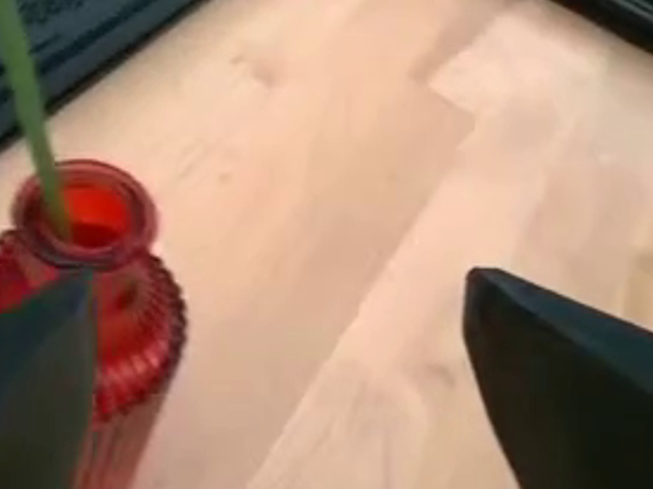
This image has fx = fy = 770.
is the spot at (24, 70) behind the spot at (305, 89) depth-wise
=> No
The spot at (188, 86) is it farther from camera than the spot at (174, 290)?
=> Yes
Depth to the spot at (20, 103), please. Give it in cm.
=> Roughly 13.5 centimeters
